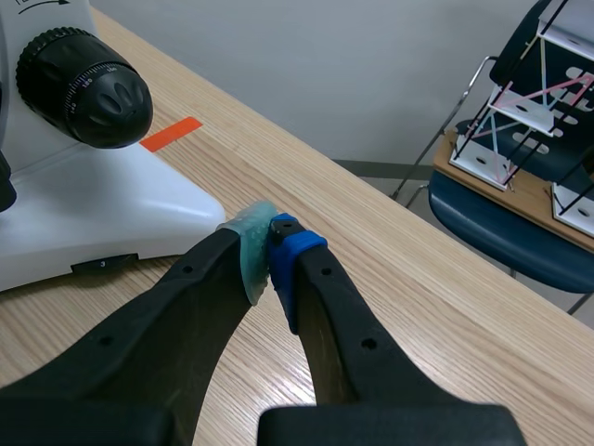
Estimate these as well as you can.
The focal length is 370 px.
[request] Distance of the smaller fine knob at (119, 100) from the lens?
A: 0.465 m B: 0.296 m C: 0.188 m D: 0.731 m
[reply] C
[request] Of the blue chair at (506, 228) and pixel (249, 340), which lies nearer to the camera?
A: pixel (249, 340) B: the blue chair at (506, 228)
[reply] A
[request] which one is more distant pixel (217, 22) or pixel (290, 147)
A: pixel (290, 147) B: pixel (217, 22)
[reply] B
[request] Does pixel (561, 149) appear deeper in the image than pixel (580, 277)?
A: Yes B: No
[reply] A
